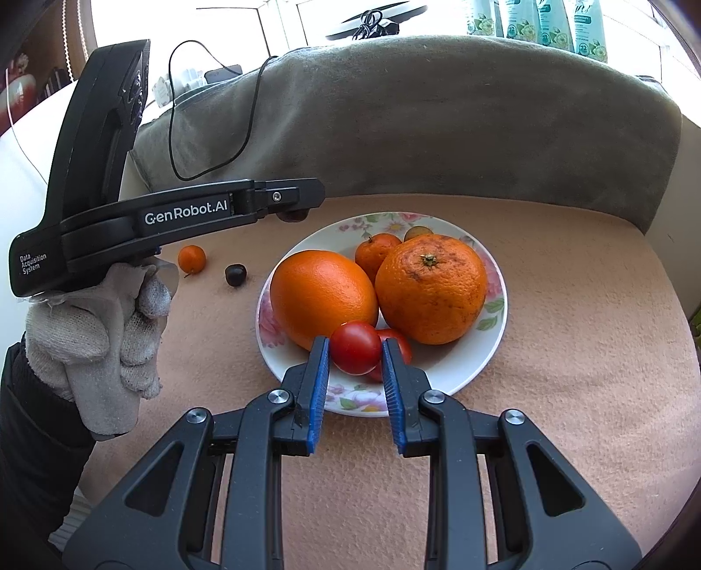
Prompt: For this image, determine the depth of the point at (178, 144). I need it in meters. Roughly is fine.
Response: 0.30 m

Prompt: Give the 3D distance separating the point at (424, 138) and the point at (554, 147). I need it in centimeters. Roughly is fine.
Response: 14 cm

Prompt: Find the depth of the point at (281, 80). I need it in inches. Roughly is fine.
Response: 9 in

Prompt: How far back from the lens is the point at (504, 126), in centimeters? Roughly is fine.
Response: 20 cm

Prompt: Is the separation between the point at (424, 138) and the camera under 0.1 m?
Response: no

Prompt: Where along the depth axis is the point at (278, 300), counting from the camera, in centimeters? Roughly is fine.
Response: 17 cm

